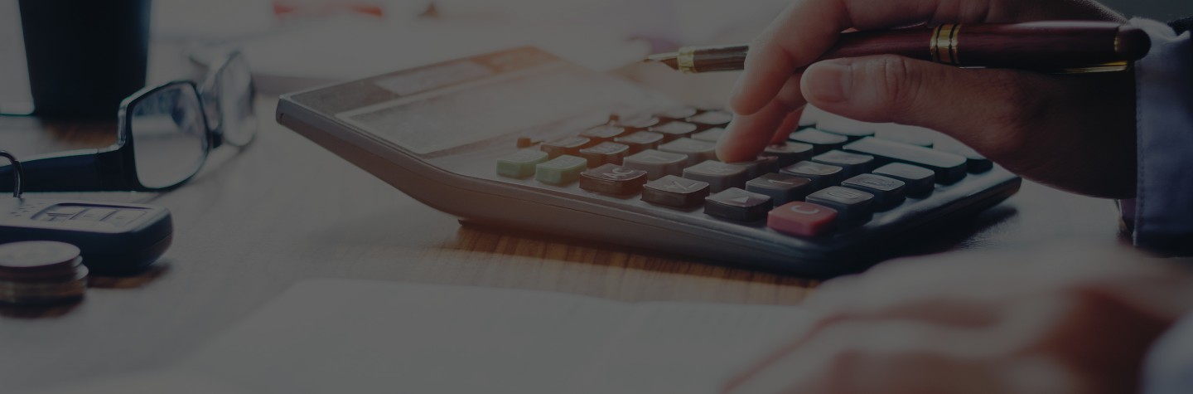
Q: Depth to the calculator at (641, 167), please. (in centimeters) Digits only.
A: 39.8
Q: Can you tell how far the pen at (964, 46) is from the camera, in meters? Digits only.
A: 0.381
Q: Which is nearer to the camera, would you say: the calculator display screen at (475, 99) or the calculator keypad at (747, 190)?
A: calculator keypad
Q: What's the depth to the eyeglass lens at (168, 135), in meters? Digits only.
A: 0.477
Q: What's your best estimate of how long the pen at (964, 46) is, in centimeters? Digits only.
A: 12.6
